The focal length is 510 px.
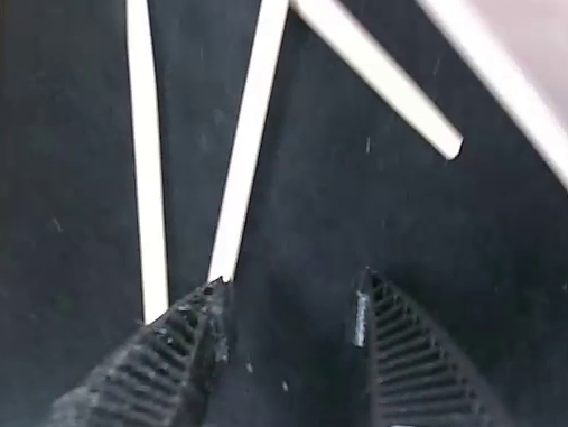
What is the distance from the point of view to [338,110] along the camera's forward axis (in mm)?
143

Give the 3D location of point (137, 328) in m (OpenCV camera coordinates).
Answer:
(-0.041, 0.032, 0.141)

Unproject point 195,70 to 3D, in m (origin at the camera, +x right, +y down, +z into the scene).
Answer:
(-0.024, -0.038, 0.136)

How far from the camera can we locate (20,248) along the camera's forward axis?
13.5 cm

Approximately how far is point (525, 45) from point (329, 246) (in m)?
0.070

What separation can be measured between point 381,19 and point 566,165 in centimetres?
6.7

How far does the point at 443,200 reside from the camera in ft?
0.491

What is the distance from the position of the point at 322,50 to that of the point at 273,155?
1.22 inches

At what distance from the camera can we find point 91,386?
0.299ft

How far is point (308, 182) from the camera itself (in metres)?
0.144

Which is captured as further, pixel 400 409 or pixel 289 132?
pixel 289 132

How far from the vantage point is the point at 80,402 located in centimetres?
8.8

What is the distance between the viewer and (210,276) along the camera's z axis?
0.142 meters

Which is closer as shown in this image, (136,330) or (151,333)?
(151,333)

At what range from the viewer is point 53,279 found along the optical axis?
0.449ft

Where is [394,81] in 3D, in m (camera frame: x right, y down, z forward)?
(0.031, -0.037, 0.144)

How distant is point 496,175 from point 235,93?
7.9 cm

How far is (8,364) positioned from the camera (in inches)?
5.42

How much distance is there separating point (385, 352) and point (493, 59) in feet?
0.283

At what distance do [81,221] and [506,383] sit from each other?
136 millimetres
